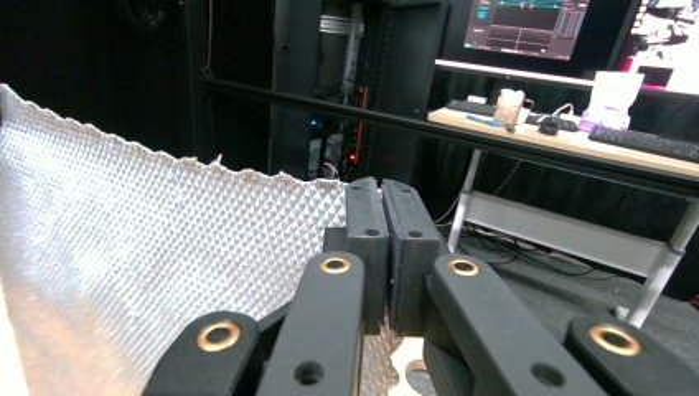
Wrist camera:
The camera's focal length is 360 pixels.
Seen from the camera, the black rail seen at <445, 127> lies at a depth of 96.1 centimeters.
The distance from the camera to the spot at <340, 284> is 6.7 centimeters.
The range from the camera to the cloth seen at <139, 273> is 18.3 centimeters.
